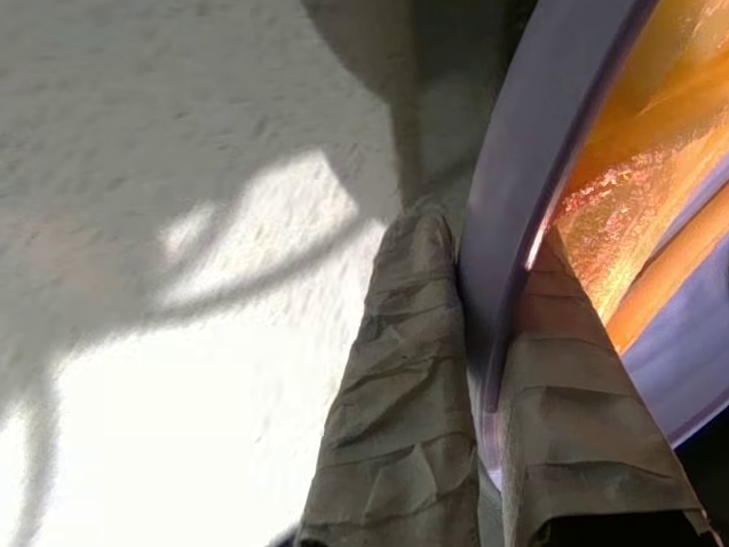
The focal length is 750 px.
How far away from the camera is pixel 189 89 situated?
0.554ft

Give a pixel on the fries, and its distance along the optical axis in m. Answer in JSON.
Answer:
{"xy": [694, 115], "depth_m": 0.141}

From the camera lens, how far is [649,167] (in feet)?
0.47

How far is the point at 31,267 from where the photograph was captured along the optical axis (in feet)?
0.56

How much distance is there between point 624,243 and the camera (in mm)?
158

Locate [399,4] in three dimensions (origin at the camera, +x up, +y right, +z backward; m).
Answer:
(0.067, 0.009, -0.185)

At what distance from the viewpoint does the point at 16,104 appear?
14.9cm

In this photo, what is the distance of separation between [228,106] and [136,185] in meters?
0.03

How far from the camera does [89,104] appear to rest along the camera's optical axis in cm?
15.8

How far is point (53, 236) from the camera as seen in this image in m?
0.17

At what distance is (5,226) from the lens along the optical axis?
0.16 m

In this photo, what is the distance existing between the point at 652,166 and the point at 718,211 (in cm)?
6.0

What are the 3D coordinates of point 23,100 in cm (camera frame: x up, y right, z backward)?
(3.4, -6.7, -14.9)

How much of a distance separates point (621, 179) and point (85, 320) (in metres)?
0.13

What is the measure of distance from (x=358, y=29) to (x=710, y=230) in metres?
0.10
